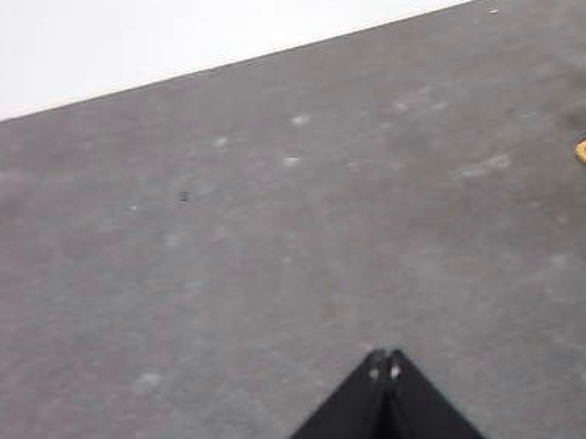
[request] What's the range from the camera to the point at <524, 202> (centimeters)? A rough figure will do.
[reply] 39 centimeters
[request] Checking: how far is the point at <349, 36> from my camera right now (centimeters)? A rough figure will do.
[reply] 72 centimeters
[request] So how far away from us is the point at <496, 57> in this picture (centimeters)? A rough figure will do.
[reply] 58 centimeters
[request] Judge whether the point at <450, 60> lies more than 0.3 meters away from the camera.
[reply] yes
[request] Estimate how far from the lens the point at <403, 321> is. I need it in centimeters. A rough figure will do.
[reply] 33 centimeters
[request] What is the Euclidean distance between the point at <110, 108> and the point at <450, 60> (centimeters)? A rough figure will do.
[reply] 32 centimeters
